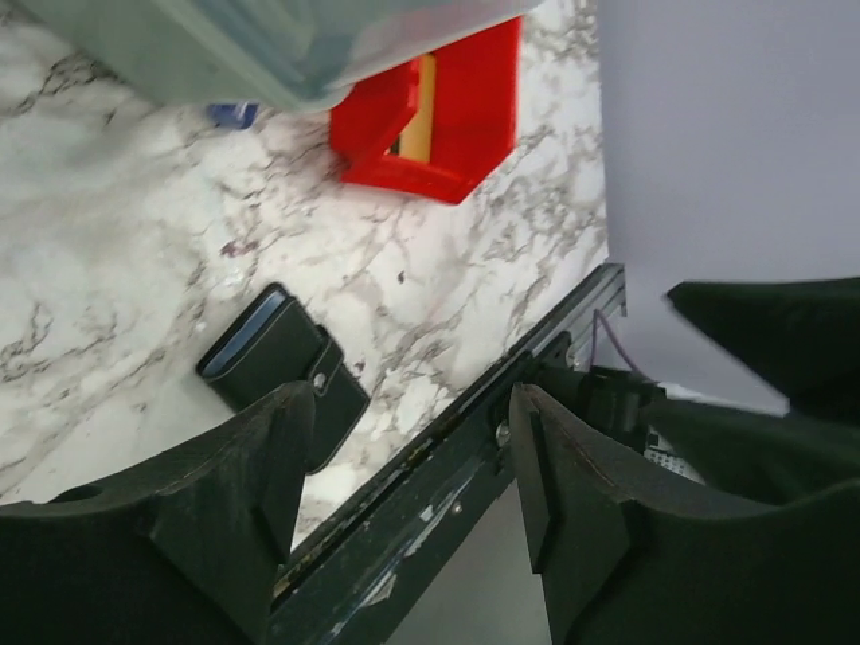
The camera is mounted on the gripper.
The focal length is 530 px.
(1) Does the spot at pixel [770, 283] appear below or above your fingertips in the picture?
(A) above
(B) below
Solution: A
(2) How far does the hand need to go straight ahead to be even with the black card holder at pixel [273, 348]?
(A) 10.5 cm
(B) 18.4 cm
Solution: A
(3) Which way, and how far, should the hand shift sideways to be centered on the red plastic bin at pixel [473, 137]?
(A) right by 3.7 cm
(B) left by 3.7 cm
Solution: A
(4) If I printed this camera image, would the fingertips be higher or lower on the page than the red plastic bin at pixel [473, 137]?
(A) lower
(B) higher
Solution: A
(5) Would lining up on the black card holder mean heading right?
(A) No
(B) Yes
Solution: A
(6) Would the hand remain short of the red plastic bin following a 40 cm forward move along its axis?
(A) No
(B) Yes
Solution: A
